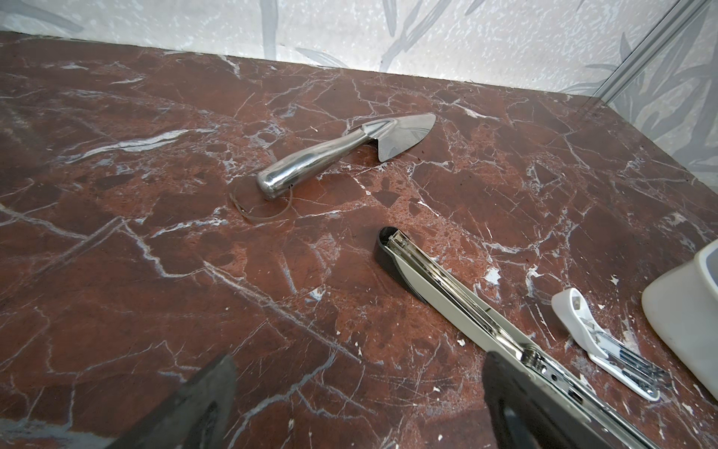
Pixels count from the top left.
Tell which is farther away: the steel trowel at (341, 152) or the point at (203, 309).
The steel trowel at (341, 152)
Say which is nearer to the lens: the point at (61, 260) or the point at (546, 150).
The point at (61, 260)
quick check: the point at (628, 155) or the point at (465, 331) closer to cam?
The point at (465, 331)
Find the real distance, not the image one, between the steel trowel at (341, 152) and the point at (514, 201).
~230 millimeters
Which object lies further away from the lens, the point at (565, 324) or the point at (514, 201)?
The point at (514, 201)
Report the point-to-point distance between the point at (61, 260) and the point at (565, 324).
~391 millimeters
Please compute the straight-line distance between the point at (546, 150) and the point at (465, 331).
~364 millimeters
